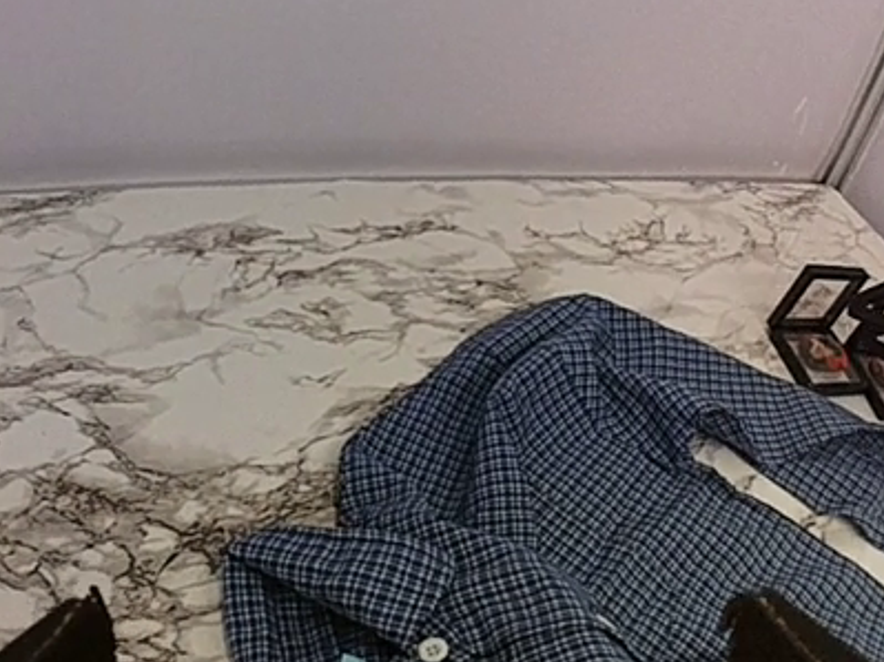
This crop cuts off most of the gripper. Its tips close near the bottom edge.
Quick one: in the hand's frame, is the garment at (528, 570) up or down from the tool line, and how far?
0.157 m down
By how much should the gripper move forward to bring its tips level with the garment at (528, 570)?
0.153 m
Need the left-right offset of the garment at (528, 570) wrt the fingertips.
0.047 m to the right
